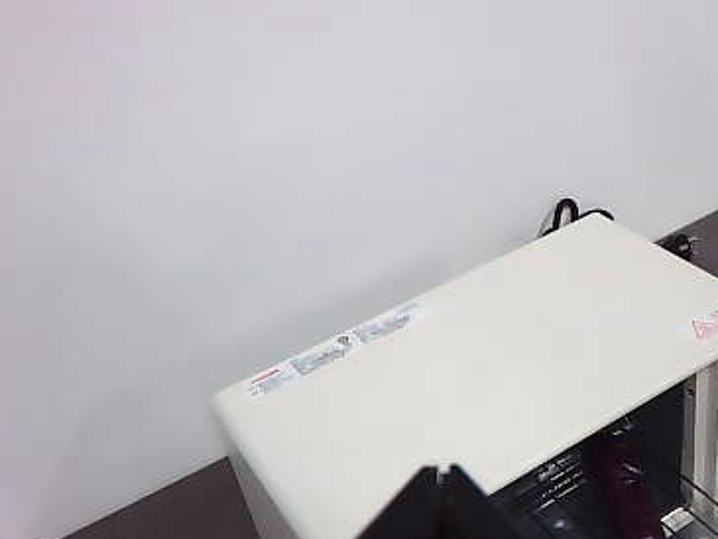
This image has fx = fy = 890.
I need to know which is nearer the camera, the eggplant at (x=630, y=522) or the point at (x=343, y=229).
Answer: the eggplant at (x=630, y=522)
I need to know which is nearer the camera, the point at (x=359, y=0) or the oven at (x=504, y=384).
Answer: the oven at (x=504, y=384)
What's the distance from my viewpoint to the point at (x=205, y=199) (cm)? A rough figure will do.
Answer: 79 cm
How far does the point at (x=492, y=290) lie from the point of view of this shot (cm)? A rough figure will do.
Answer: 69 cm
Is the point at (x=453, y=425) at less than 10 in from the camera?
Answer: no
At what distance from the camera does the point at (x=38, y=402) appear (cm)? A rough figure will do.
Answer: 79 cm
